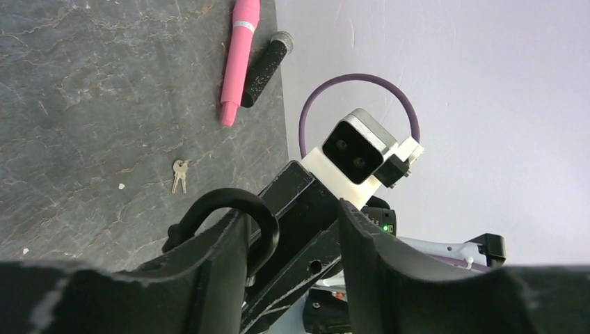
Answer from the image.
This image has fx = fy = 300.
Do we move right or left to line up with the silver key at column 181, row 165?
Answer: left
Determine the axial distance between the fingertips and the silver key at column 181, row 165. Give it in millimetres. Leave out the unit.
Answer: 181
